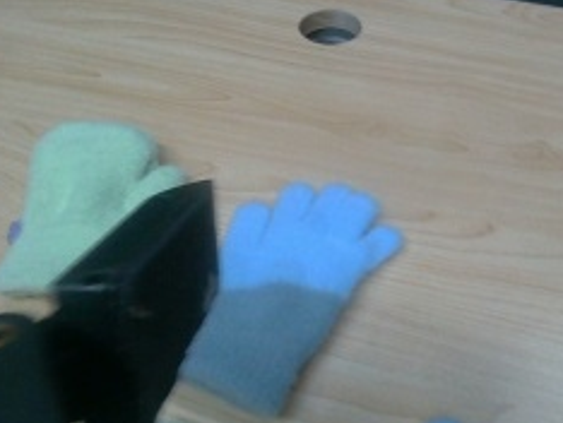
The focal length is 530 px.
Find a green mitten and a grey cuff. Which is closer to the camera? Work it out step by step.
Green mitten: pixel (97, 171), depth ~ 28.2 cm
Grey cuff: pixel (265, 328), depth ~ 23.4 cm
Depths: 23.4 < 28.2
Closer: grey cuff
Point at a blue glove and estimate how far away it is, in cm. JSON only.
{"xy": [306, 246], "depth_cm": 26.8}
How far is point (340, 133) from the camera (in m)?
0.338
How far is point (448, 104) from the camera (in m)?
0.360
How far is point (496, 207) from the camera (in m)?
0.302
